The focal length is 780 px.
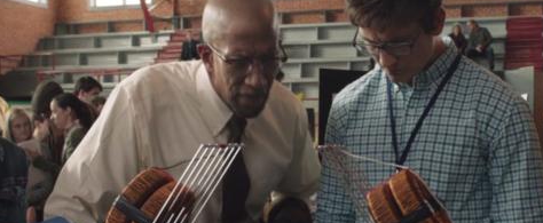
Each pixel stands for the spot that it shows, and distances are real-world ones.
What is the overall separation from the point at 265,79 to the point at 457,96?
15.0 inches

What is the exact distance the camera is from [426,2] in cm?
145

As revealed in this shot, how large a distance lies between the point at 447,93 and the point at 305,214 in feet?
1.30

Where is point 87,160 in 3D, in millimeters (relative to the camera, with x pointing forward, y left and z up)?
(1610, 373, -101)

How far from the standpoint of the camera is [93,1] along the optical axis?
55.6 ft

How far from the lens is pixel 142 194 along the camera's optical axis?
1.05 metres

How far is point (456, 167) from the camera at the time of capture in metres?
1.47

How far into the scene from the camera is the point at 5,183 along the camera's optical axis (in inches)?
69.4

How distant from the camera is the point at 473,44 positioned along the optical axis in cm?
1172

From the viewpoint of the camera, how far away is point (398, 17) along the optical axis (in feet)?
4.73

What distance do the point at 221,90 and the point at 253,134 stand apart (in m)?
0.15

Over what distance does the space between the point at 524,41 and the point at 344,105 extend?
1236cm

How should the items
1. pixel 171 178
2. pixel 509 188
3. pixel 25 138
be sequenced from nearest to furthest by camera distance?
pixel 171 178, pixel 509 188, pixel 25 138

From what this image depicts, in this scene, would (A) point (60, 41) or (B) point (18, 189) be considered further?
(A) point (60, 41)

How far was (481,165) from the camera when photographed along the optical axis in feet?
4.86

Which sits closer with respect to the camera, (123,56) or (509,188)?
(509,188)

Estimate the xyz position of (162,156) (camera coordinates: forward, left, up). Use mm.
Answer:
(1705, 236, -98)

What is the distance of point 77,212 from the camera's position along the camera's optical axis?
1.53 m

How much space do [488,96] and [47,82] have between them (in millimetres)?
4172

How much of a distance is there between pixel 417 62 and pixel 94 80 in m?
5.04

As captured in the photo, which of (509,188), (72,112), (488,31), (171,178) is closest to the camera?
(171,178)

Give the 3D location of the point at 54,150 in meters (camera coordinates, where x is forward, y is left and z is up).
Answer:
(4.75, 1.29, -0.24)

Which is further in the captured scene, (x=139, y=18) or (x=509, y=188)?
(x=139, y=18)
